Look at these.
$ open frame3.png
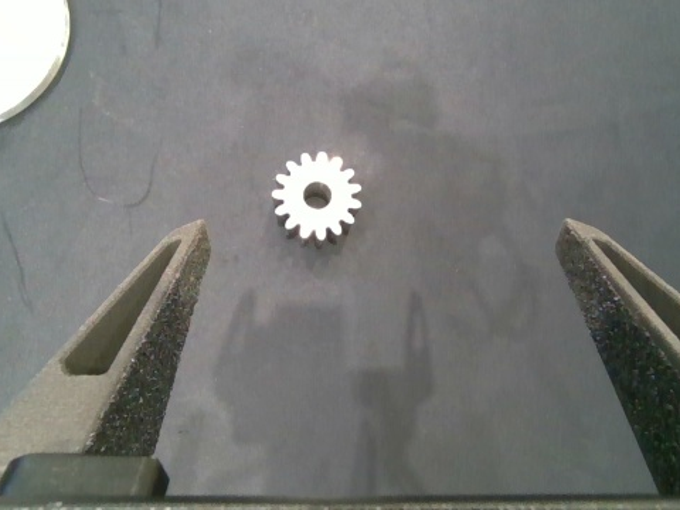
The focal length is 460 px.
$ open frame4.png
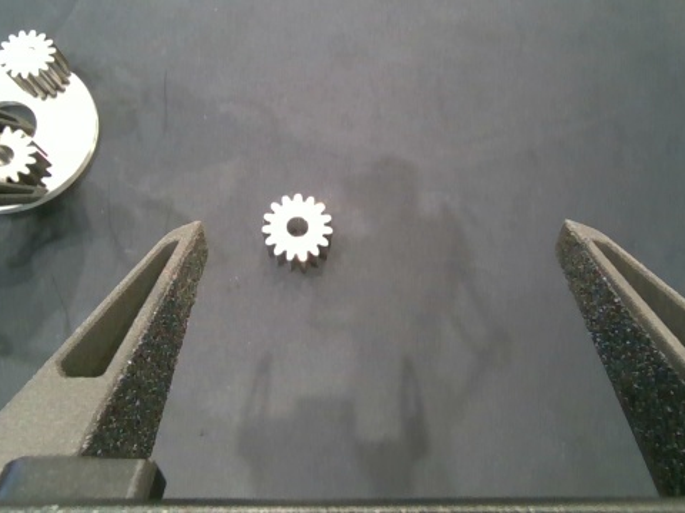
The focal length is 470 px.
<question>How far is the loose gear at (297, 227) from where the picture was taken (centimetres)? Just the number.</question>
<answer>34.4</answer>
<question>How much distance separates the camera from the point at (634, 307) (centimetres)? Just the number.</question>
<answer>9.2</answer>
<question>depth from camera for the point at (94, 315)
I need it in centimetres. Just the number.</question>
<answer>8.9</answer>
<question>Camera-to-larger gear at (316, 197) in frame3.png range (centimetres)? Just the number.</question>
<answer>27.8</answer>
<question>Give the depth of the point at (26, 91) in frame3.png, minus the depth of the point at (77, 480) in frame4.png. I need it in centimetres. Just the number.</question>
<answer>21.2</answer>
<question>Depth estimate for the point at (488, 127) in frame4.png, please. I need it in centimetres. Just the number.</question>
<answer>39.8</answer>
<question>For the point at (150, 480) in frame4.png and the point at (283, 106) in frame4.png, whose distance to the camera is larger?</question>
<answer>point at (283, 106) in frame4.png</answer>
